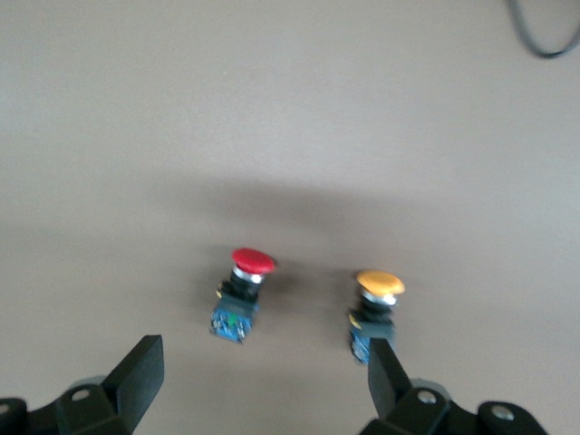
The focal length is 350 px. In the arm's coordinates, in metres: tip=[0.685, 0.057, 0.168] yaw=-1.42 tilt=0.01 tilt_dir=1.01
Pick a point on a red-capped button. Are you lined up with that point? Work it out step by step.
Red-capped button: at (252, 262)
Where the gripper would land: (280, 262)
Offset right in the image ≈ -0.022 m
Offset up in the image ≈ 0.006 m
Image right, in the arm's axes = (cos(yaw), sin(yaw)) = (cos(-1.42), sin(-1.42)) = (0.150, -0.989)
Image up, in the arm's axes = (-sin(yaw), cos(yaw)) = (0.989, 0.150)
Move = offset right × image right + offset up × image up = -0.022 × (0.150, -0.989) + 0.006 × (0.989, 0.150) = (0.003, 0.023) m
New position = tip + move = (0.685, 0.057) + (0.003, 0.023) = (0.688, 0.080) m
Distance to move = √(0.003² + 0.023²) = 0.023 m
Lined up (within 0.02 m)? 0.023 ≥ 0.02, so no
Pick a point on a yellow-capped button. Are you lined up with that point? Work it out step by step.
Yellow-capped button: at (381, 285)
Where the gripper would land: (280, 262)
Offset right in the image ≈ 0.091 m
Offset up in the image ≈ -0.017 m
Image right, in the arm's axes = (cos(yaw), sin(yaw)) = (cos(-1.42), sin(-1.42)) = (0.150, -0.989)
Image up, in the arm's axes = (-sin(yaw), cos(yaw)) = (0.989, 0.150)
Move = offset right × image right + offset up × image up = 0.091 × (0.150, -0.989) + (-0.017) × (0.989, 0.150) = (-0.003, -0.093) m
New position = tip + move = (0.685, 0.057) + (-0.003, -0.093) = (0.682, -0.036) m
Distance to move = √((-0.003)² + (-0.093)²) = 0.093 m
Lined up (within 0.02 m)? 0.093 ≥ 0.02, so no
